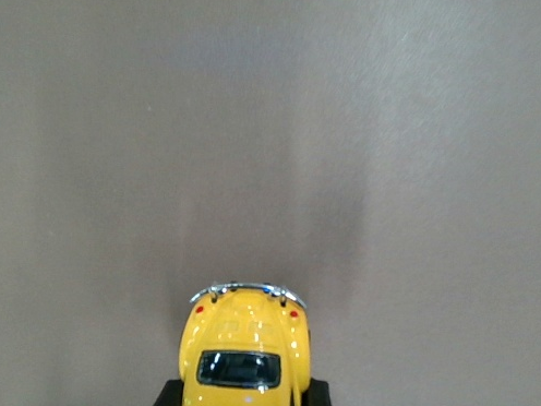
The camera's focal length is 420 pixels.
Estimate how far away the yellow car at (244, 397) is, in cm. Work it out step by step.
True size ≈ 3.7 cm
Endpoints: (183, 397), (300, 397)
Size in pixels = 300 - 183 = 117 px
Distance from the camera = focal length * true size / size in pixels = 420 * 3.7 / 117 = 13.3 cm
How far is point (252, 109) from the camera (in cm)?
17.1
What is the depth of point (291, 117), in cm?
17.1
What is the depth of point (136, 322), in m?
0.180
